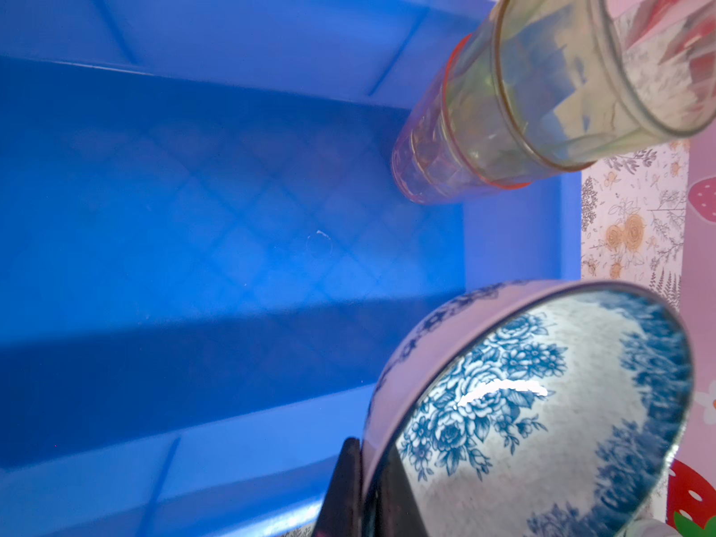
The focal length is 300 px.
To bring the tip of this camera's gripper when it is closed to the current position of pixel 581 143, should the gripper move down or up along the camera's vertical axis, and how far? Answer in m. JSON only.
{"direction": "up", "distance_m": 0.101}

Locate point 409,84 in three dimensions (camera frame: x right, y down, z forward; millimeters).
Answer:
(37, -122, 218)

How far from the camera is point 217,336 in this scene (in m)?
0.211

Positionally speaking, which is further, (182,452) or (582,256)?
(582,256)

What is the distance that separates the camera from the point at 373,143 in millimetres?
245

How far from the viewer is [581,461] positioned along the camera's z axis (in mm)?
118

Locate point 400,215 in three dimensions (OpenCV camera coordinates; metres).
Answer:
(0.036, -0.040, 0.254)

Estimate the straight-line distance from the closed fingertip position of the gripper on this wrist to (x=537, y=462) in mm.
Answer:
85

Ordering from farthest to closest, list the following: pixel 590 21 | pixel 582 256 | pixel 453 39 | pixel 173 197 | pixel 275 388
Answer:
pixel 582 256
pixel 275 388
pixel 173 197
pixel 453 39
pixel 590 21

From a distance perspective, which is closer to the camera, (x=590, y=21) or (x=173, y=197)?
(x=590, y=21)

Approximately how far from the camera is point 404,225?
10.04 inches

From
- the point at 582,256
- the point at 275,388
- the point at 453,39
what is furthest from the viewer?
the point at 582,256

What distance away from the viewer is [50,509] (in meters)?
0.148

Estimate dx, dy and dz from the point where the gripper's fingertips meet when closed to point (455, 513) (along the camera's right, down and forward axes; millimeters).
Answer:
(37, 41, 28)

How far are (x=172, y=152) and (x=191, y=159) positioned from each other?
0.011 metres

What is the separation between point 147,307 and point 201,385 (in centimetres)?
5.9

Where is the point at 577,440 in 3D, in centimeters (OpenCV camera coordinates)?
(9.3, 6.8, 11.9)

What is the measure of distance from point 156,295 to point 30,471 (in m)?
0.115

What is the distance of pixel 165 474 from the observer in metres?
0.167

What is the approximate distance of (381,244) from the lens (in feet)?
0.817

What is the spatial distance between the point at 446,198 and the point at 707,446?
0.591m

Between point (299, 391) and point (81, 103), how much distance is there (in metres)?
0.217

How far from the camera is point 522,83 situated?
11.9 centimetres

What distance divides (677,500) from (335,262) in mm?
684

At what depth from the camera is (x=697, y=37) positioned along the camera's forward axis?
99 millimetres

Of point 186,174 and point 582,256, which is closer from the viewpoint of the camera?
point 186,174

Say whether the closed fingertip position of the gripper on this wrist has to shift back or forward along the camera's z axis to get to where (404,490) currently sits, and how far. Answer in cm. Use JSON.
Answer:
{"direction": "back", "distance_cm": 2.5}
